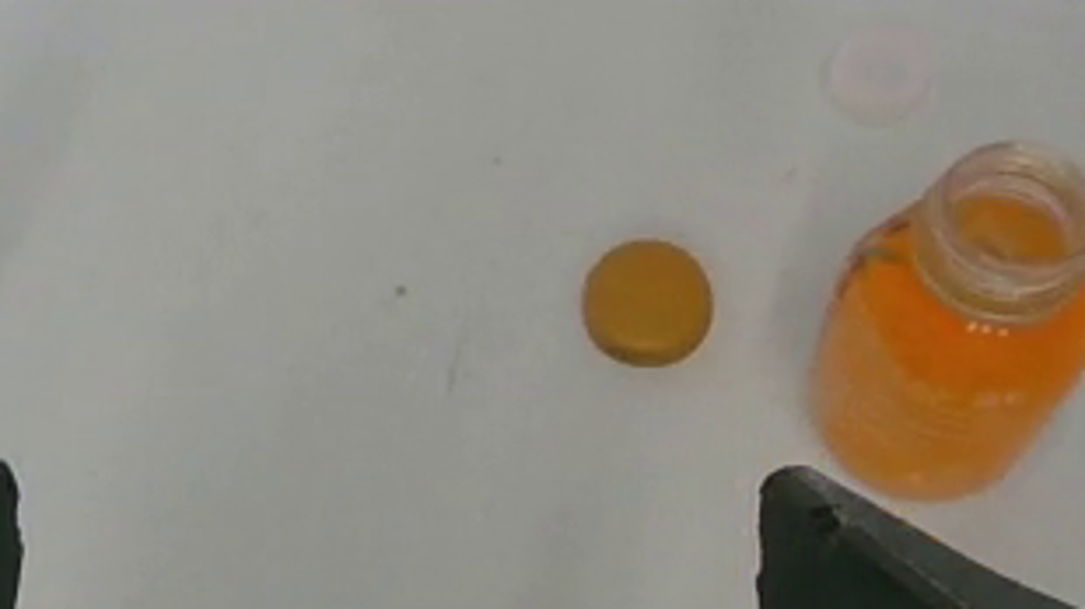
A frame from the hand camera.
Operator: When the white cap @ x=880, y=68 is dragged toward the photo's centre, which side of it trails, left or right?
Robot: Right.
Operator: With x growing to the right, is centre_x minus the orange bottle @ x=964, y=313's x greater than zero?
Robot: No.
